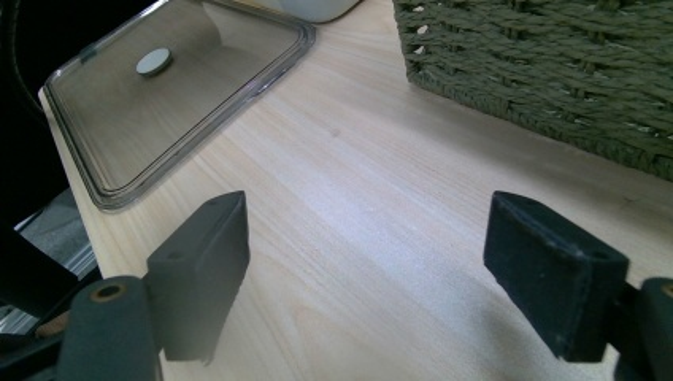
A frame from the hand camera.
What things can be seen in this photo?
A woven basket, a clear tray or lid with a small round disc on it, part of a pale object at the top edge, a wooden table and two dark gripper fingers are in view.

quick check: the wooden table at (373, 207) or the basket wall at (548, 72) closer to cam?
the basket wall

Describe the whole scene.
A gripper with two dark fingers is open above a light wooden tabletop, with nothing held between them. A green basket stands at the upper right, and a clear, rounded-corner tray or lid with a small pale disc on it lies at the upper left. The area beyond the left edge of the table is mostly dark.

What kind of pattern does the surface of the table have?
It has a pale wood-grain pattern with fine streaks.

